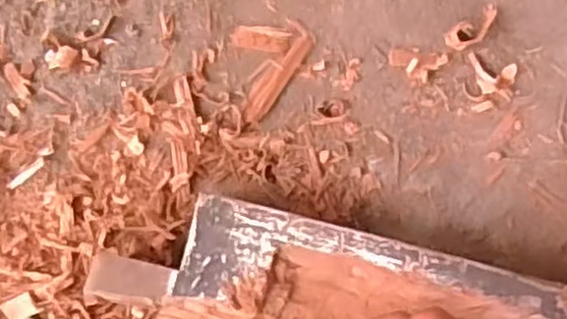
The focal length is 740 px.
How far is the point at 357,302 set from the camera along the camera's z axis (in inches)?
19.34

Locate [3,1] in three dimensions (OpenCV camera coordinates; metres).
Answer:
(-0.201, -0.113, 0.525)

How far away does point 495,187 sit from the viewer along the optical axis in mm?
546

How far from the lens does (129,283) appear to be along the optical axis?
0.453m

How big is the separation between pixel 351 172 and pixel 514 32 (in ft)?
0.540

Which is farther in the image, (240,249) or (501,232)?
(501,232)

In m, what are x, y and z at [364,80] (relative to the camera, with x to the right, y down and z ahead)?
(0.059, -0.058, 0.547)

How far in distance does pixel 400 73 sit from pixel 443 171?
78 mm

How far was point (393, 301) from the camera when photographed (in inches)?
19.42

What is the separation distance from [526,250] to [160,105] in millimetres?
283

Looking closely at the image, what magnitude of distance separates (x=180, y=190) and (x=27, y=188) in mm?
106

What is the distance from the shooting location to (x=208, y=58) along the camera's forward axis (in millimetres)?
537

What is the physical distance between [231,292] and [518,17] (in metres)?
0.302

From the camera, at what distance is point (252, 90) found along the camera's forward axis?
1.766ft

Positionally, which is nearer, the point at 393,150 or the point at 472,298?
the point at 472,298

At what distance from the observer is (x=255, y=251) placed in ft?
1.531

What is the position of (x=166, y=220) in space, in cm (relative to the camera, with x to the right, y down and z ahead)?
(-8.2, 4.3, 51.7)

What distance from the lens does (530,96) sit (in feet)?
1.830

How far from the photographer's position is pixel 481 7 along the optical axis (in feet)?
1.849

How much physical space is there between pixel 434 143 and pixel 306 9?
137 millimetres
